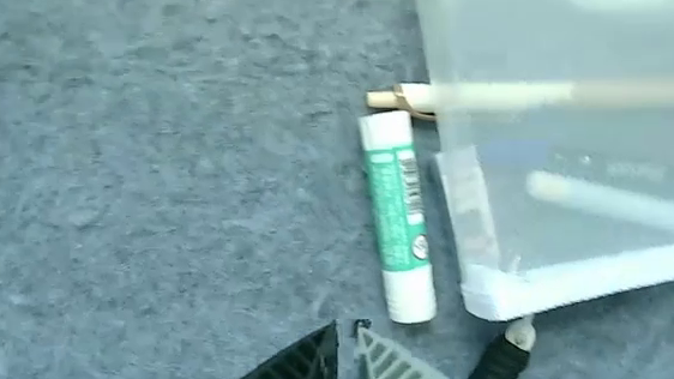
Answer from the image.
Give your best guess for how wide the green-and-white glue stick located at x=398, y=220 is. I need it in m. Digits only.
0.019
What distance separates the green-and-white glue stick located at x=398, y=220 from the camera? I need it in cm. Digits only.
20.9
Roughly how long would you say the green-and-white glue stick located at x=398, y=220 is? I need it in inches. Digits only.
3.3
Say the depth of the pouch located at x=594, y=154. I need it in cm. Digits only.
22.4
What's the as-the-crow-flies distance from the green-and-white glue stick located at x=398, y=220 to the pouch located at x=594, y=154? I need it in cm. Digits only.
8.7
